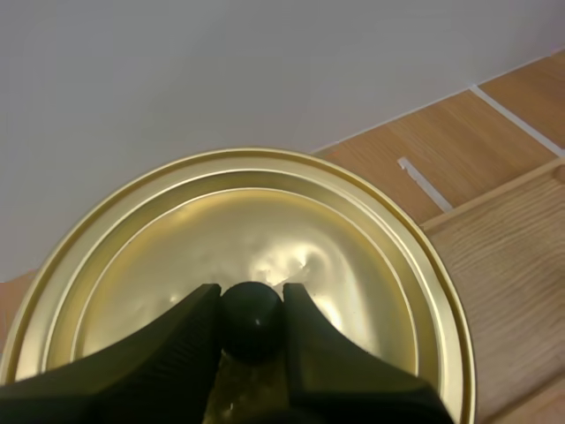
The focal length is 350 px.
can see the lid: yes
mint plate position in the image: not found
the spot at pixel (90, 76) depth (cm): 23.1
